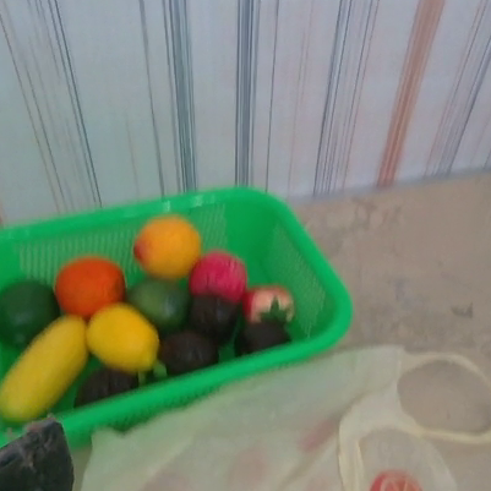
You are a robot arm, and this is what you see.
Q1. Looking at the picture, would you say the bag at (223, 476) is left or right of the basket at (327, 287)?
A1. left

Q2. Relative to the bag at (223, 476), tell me if the fruits is right or left in the image.
A2. left

Q3. Does one of the fruits measure under 3 cm across? True or false?
A3. false

Q4. In the image, should the bag at (223, 476) move up or down to reach the fruits?
A4. up

Q5. The basket at (327, 287) doesn't move. Which direction in the frame, up or down, does the bag at (223, 476) have to travel to reach it?
A5. up

